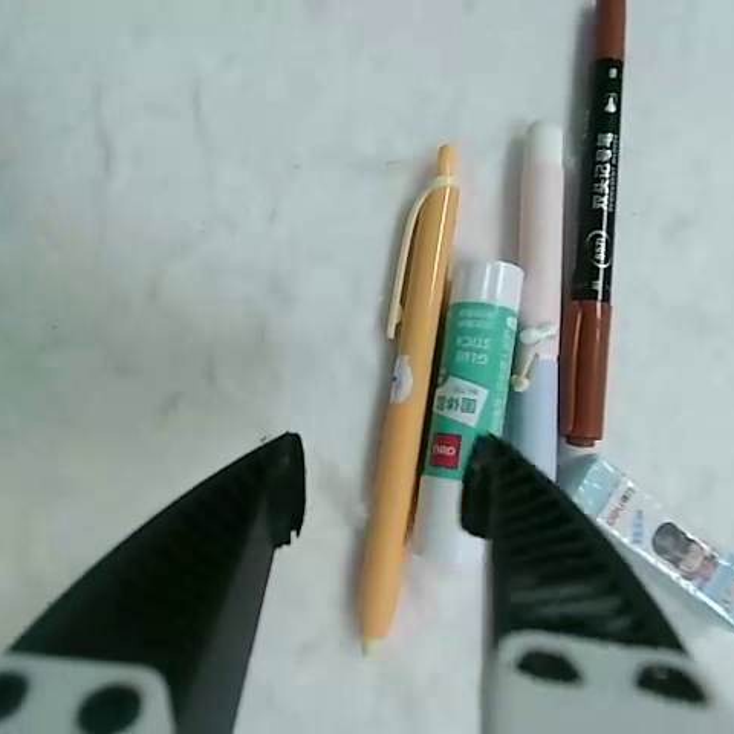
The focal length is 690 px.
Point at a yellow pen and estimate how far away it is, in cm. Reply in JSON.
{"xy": [428, 230], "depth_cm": 22.0}
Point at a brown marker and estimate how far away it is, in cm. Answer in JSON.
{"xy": [586, 337], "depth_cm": 22.6}
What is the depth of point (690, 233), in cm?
24.4
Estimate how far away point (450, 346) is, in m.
0.218
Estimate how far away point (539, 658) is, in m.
0.080
